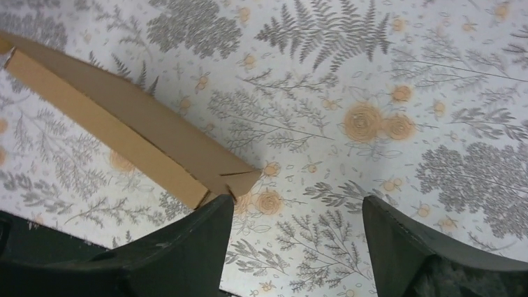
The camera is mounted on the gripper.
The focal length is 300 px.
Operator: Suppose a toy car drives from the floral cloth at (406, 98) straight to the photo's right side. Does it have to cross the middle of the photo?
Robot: No
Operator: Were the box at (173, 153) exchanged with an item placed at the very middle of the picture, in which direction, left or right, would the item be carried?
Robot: Left
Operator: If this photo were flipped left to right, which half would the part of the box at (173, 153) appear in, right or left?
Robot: Right
